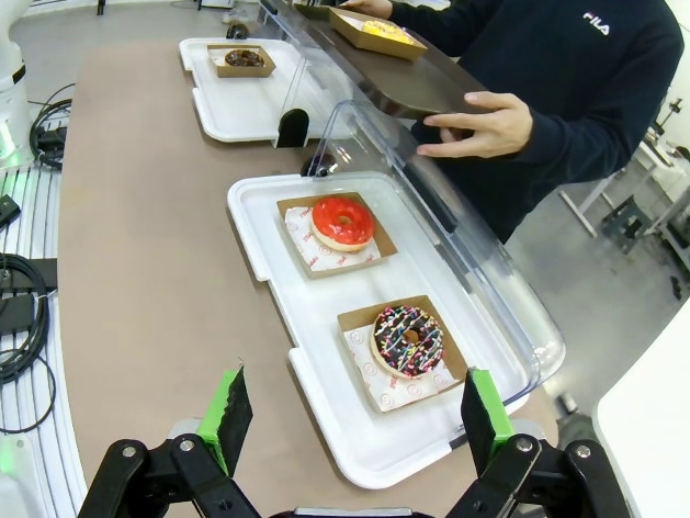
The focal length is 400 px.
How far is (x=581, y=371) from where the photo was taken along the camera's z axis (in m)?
1.88

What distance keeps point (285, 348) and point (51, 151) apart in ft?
2.35

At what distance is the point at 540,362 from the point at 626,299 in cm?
290.6

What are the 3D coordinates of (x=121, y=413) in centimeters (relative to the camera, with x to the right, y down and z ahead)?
(-23.4, 15.9, 34.8)

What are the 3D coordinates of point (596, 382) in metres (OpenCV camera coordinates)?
(1.417, 0.687, 1.855)

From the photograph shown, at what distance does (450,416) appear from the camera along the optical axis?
0.45 meters

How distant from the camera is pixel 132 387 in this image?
370mm

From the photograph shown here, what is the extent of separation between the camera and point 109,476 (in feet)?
0.24

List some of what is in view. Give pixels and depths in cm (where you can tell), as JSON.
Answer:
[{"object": "red donut", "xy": [341, 221], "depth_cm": 57.3}, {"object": "raised clear lid", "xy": [509, 296]}, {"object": "dark sprinkled donut", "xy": [407, 340], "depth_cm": 46.9}]

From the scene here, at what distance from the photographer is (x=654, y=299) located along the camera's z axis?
2649 millimetres

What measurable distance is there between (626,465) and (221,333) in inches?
27.60

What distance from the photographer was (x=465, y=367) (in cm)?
48.2

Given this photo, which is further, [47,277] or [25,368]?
[47,277]

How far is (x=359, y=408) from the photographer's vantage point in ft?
1.41

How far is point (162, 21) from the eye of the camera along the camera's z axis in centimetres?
291.0

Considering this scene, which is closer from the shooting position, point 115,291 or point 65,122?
point 115,291

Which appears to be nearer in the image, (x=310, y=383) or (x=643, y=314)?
(x=310, y=383)

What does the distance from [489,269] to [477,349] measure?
0.699 feet
